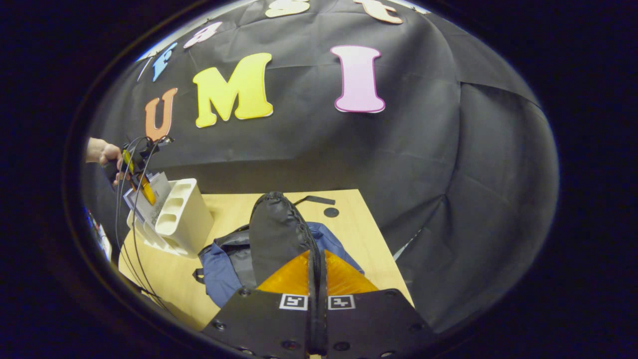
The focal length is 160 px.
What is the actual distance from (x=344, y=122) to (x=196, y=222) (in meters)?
0.621

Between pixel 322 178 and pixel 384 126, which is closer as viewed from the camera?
pixel 384 126

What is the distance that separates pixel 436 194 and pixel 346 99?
61.4 cm

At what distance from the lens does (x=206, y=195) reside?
712mm

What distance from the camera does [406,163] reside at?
0.579 meters

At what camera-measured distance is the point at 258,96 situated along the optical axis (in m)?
0.446

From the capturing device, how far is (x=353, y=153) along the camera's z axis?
578 millimetres

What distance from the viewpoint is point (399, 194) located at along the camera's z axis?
2.192ft

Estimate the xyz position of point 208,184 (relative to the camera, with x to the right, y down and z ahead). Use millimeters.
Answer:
(-523, -57, 673)

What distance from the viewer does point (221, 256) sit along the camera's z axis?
381mm

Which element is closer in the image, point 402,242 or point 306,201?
point 306,201

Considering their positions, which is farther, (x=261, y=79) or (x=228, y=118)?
(x=228, y=118)

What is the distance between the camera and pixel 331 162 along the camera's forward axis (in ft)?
1.993

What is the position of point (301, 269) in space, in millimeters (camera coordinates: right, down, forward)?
(-10, 60, 105)

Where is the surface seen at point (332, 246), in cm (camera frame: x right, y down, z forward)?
(4.2, 14.6, 39.7)

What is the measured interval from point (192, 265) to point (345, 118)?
2.464 ft

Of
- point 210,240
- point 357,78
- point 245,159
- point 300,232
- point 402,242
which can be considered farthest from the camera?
point 402,242

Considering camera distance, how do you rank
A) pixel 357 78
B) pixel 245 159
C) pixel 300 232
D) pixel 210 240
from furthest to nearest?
pixel 245 159 > pixel 210 240 > pixel 357 78 > pixel 300 232

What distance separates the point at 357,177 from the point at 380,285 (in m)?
0.473

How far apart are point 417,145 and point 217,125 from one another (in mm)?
790

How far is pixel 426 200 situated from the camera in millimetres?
653

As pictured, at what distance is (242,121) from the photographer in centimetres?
50.4

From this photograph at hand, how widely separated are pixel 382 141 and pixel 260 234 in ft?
1.778
